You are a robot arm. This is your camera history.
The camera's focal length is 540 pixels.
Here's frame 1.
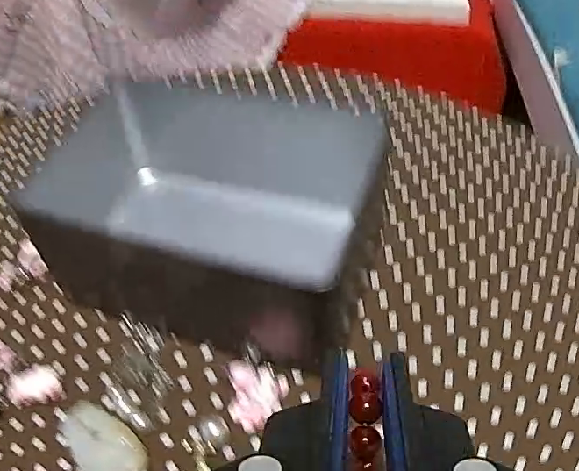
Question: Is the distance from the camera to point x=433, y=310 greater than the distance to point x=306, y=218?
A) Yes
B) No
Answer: B

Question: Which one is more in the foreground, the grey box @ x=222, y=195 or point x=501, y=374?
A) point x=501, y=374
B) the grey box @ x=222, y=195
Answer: A

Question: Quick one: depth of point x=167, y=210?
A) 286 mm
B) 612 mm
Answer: A

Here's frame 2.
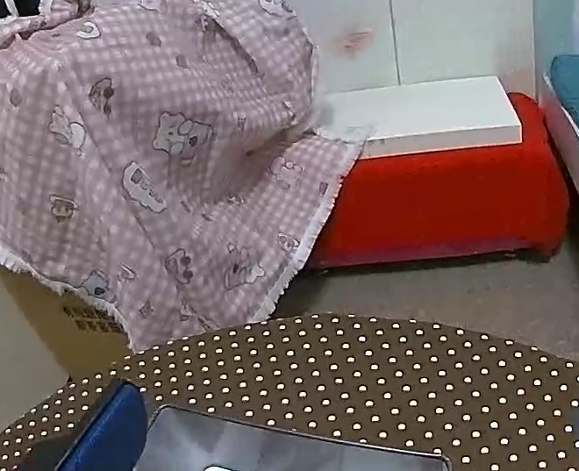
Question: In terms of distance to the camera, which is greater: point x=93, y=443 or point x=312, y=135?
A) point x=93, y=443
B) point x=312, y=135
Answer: B

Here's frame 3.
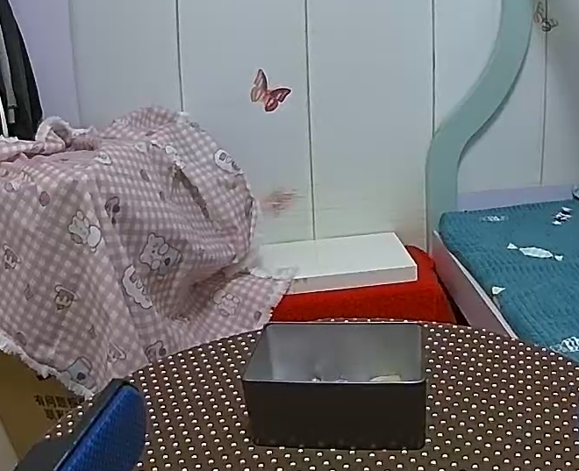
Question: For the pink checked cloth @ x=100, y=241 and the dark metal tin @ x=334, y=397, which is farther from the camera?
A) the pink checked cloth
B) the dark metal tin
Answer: A

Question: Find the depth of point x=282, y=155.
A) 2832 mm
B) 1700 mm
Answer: B

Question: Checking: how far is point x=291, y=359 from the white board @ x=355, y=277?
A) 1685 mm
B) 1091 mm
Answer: B

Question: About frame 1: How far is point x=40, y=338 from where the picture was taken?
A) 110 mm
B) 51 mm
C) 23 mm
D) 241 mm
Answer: D

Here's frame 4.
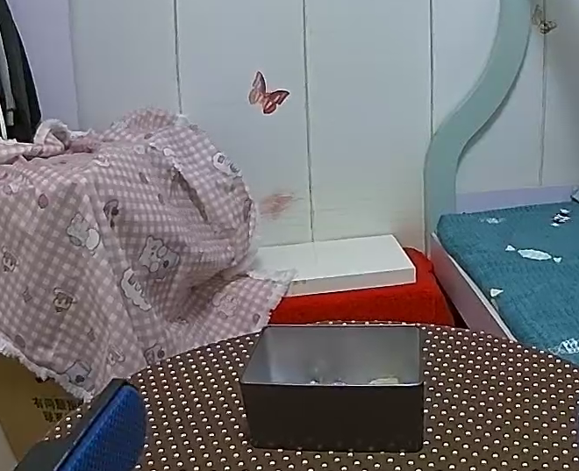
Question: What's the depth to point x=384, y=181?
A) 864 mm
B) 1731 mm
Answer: B

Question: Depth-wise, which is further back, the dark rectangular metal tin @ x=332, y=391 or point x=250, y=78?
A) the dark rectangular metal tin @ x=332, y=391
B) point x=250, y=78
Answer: B

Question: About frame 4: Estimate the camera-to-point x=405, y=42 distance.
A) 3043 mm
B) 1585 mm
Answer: B

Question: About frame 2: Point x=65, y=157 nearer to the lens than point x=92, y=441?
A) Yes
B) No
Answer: B

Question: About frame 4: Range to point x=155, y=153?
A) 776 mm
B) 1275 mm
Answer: B

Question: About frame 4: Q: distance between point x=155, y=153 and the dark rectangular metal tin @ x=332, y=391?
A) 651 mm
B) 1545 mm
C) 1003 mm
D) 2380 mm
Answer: C

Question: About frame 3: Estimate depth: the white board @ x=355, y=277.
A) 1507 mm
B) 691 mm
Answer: A

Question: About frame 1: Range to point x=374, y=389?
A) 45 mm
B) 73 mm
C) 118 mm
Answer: C

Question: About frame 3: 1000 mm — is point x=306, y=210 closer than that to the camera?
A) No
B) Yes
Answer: A

